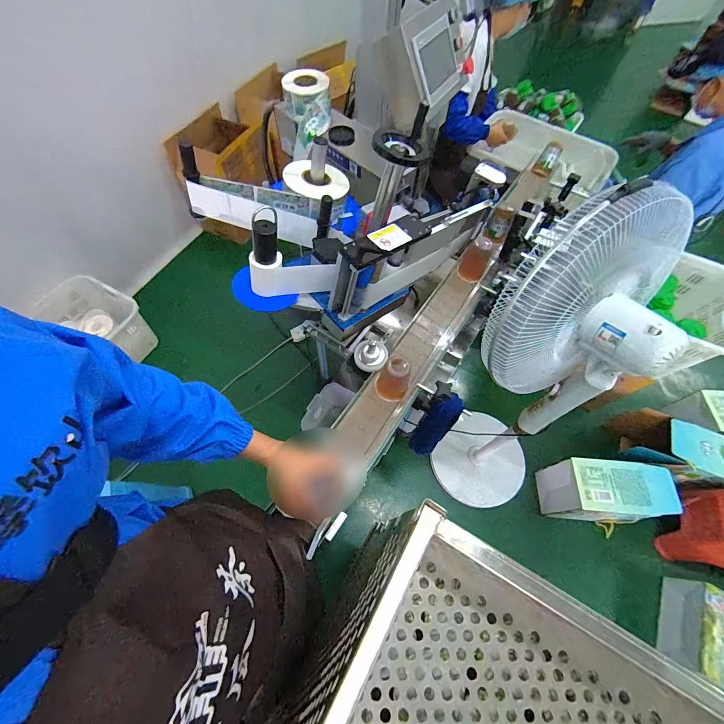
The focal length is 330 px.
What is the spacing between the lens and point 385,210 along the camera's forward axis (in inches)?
32.36

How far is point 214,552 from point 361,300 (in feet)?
1.914

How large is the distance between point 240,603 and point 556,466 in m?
1.427

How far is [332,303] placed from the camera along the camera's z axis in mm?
828

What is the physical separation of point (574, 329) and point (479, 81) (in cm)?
121.6

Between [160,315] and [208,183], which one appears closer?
[208,183]

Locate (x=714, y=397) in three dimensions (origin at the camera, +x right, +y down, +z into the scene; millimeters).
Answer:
(1608, 164, 1510)

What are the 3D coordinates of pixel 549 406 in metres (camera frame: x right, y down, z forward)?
(0.543, 0.129, 0.959)

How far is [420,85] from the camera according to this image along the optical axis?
2.854 ft

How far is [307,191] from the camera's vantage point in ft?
3.125

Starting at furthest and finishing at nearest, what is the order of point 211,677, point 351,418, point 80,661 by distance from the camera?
point 351,418 > point 211,677 > point 80,661

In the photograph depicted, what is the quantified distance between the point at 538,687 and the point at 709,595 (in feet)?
4.735

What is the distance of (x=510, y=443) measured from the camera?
1.459 metres

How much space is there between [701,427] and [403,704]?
184.2 centimetres

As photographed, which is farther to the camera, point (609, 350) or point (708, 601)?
point (708, 601)

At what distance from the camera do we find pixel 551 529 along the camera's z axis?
1450mm

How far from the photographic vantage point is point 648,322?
61.9 cm

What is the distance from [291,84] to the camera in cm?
117.7

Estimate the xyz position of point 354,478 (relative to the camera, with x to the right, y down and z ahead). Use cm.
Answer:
(-1.7, 26.8, 75.8)

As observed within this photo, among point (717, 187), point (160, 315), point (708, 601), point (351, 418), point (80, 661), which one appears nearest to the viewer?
point (80, 661)

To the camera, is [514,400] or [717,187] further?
[514,400]

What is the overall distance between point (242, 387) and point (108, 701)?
1.599 metres

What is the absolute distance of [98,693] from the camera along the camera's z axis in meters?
0.197
